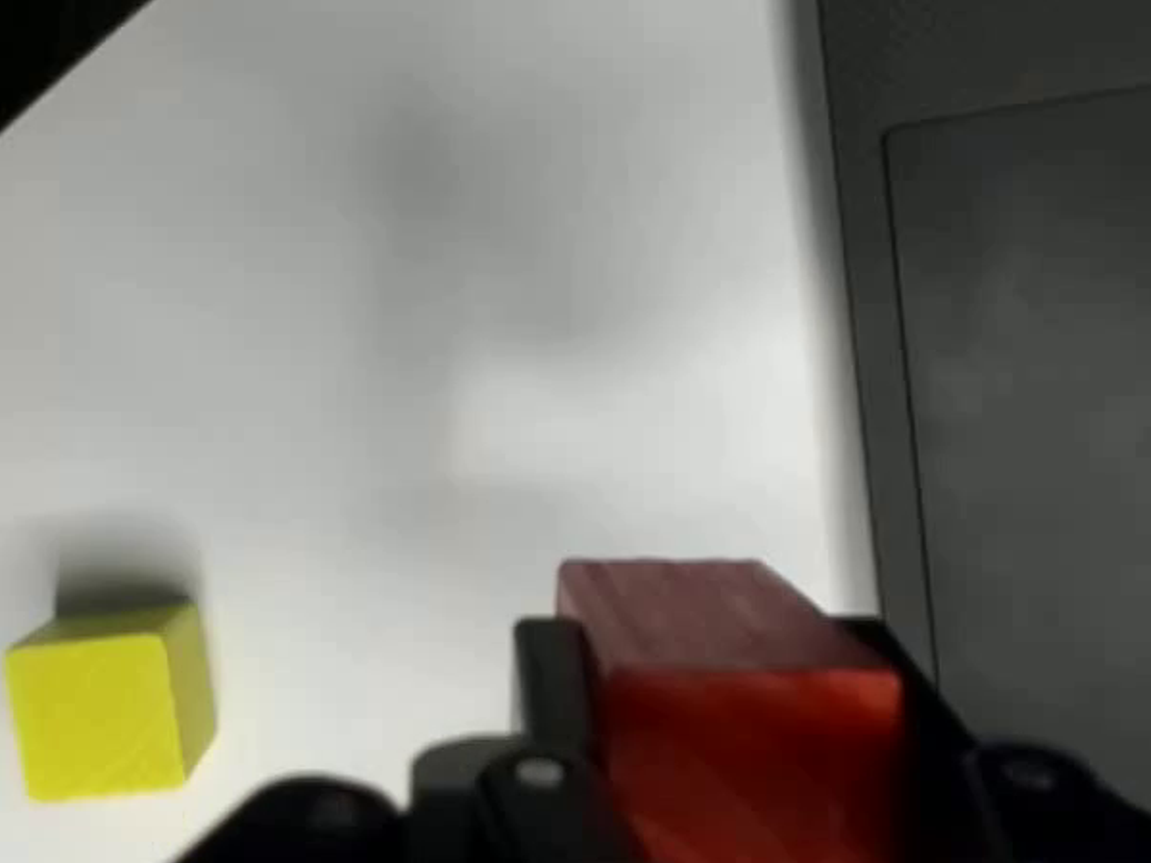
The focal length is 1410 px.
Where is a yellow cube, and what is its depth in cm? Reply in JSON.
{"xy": [108, 671], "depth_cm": 25.1}
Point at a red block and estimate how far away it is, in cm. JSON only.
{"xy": [748, 696], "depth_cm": 14.0}
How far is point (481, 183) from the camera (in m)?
0.258
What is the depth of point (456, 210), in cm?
25.9
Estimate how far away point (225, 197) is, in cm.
26.1
